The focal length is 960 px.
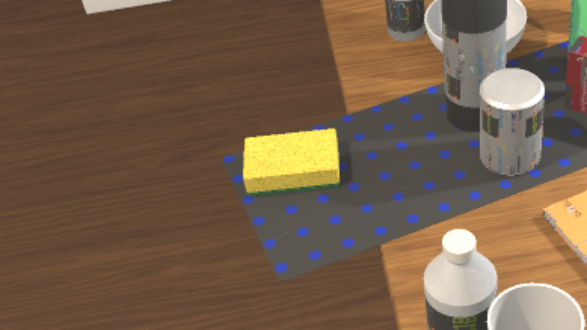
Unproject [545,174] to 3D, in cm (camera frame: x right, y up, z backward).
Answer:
(30.0, -1.0, -111.7)

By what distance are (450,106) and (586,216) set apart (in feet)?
0.766

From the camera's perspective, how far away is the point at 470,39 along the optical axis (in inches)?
43.10

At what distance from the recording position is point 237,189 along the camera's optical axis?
117.4cm

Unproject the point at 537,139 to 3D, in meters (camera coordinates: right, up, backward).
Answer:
(0.285, 0.031, -1.095)

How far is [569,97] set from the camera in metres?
1.183

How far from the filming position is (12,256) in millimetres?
2259

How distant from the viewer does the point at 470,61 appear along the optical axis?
3.659ft

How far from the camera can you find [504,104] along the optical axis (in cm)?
105.2

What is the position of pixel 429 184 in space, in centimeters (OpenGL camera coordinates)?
(16.2, -2.3, -113.2)

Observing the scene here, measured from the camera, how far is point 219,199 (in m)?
2.299

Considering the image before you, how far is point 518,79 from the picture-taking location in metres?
1.081

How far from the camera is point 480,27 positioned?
1.082 metres
